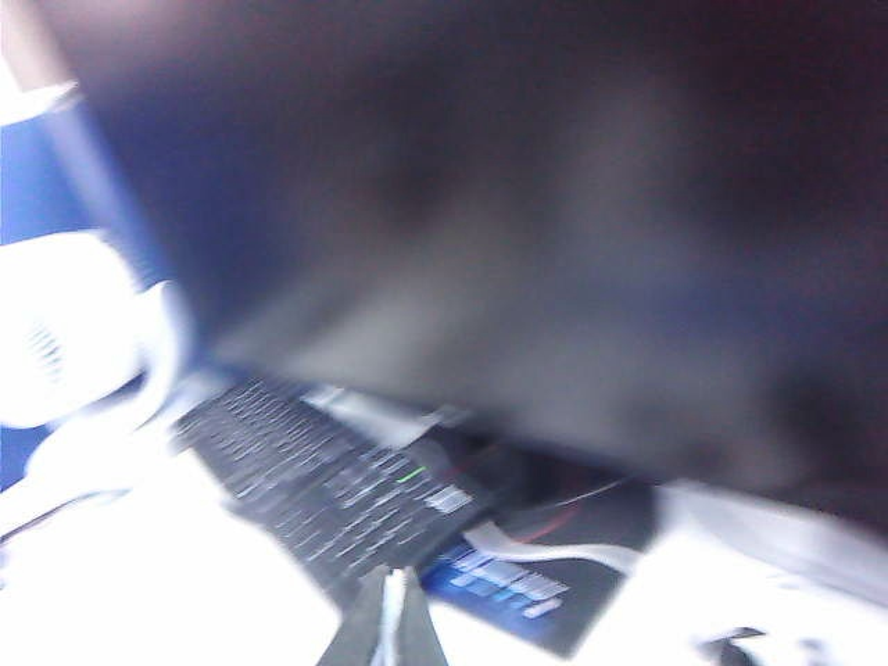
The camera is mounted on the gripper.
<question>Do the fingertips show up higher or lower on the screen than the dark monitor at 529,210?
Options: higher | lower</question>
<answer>lower</answer>
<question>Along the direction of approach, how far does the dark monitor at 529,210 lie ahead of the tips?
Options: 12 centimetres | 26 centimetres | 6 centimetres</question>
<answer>26 centimetres</answer>
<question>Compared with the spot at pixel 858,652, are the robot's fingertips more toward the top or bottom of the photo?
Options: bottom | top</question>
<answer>top</answer>
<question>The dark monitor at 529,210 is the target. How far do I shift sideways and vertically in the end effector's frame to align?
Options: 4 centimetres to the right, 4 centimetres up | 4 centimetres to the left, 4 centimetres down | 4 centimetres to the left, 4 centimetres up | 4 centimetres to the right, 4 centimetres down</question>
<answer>4 centimetres to the right, 4 centimetres down</answer>
